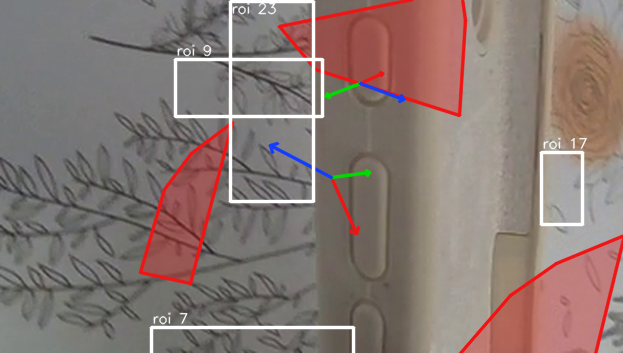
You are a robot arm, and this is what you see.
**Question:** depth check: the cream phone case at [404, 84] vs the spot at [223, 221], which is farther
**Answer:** the spot at [223, 221]

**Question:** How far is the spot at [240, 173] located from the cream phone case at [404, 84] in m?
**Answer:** 0.100 m

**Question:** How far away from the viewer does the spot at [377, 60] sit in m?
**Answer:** 0.062 m

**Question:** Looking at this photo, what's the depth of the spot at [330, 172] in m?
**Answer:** 0.065 m

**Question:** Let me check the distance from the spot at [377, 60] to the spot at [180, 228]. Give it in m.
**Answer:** 0.097 m

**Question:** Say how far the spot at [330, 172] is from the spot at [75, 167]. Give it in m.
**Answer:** 0.087 m

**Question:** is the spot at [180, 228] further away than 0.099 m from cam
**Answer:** yes

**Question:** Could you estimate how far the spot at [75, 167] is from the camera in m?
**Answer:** 0.139 m

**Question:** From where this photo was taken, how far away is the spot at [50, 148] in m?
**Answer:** 0.137 m

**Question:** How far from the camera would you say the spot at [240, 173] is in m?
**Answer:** 0.159 m

